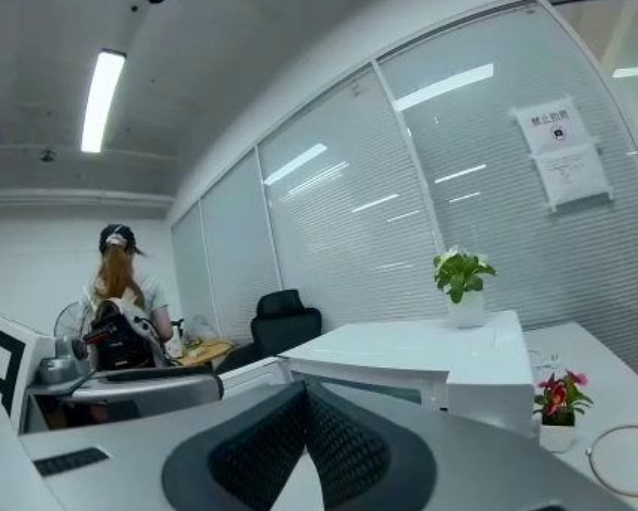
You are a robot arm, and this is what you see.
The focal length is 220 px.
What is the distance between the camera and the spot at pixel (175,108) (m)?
2.4
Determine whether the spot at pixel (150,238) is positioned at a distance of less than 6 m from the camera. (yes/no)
yes
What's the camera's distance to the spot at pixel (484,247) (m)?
0.9
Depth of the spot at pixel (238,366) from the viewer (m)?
1.5
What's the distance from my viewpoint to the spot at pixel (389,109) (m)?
1.2
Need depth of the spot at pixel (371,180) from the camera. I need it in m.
1.3
